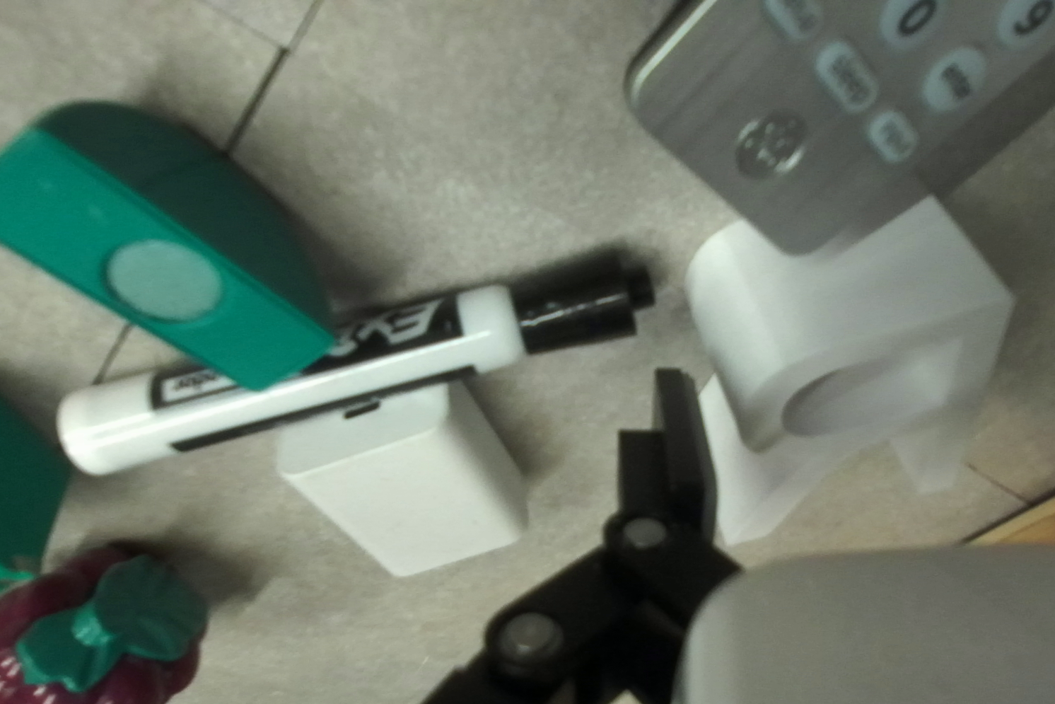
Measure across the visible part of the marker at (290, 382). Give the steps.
Physical size ≈ 12.0 cm
Edge pixels: (61, 442), (651, 288)
Size in pixels = √((651 − 61)² + (442 − 288)²) = 610 px
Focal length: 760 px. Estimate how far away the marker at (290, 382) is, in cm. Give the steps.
Depth = focal length × physical size ÷ size in pixels = 760 × 12.0 ÷ 610 = 15.0 cm
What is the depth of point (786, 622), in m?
0.08
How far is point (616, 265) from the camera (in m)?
0.15
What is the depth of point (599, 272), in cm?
15.0
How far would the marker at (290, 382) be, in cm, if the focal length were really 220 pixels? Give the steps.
Depth = focal length × physical size ÷ size in pixels = 220 × 12.0 ÷ 610 = 4.3 cm
